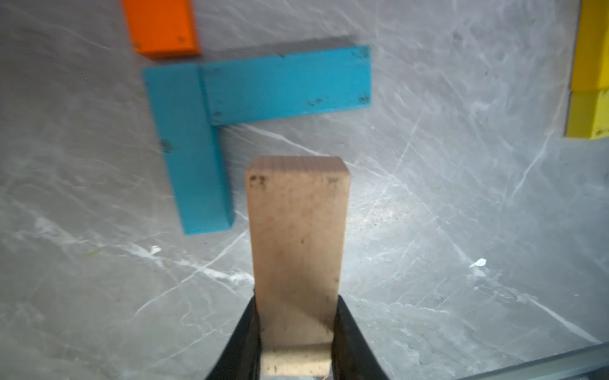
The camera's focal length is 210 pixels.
the plain tan block at (296,230) distance to camera = 0.064 m
sensor-to-orange block at (161,26) distance = 0.103 m
distance from camera to the surface at (109,163) = 0.132 m
real distance the surface at (374,288) to the surface at (225,49) = 0.188 m
depth at the surface at (374,288) = 0.171 m
the orange block at (161,26) / the plain tan block at (296,230) distance = 0.115 m
which farther the surface at (408,350) vs the surface at (211,160) = The surface at (408,350)
